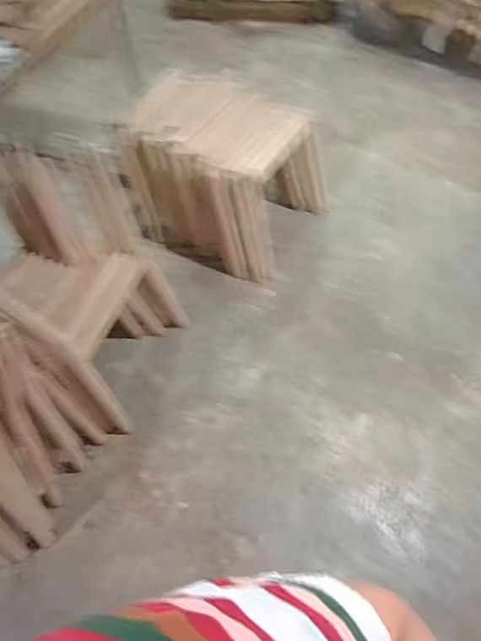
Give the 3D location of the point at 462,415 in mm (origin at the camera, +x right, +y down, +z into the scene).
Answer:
(693, 296, 1488)

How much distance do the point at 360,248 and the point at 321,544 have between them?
1.028 metres

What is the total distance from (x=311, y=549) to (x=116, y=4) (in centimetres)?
166.1

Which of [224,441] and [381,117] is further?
[381,117]

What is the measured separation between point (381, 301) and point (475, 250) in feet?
1.407

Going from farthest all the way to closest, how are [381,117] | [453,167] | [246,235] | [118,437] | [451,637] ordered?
[381,117] > [453,167] > [246,235] > [118,437] > [451,637]

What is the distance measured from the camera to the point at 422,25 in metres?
2.258

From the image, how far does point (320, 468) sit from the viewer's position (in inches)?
54.75

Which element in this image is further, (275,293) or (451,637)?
(275,293)

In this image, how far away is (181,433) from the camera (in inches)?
57.87

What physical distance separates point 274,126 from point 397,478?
1188 millimetres

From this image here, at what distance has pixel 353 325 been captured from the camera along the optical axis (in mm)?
1689

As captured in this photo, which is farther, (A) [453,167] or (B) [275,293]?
(A) [453,167]

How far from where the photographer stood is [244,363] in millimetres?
1592

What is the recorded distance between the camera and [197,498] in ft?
4.260

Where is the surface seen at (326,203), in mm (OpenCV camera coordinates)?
(341, -466, 1901)

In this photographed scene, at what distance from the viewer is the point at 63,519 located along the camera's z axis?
1339mm

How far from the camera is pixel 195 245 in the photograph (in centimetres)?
180.7

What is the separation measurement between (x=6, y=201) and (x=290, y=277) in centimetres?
95.4

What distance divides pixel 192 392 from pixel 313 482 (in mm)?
458

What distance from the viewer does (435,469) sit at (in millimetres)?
1373

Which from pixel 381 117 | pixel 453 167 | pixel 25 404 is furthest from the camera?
pixel 381 117

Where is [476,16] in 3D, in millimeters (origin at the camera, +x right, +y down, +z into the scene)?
(1050, -1354, 2123)
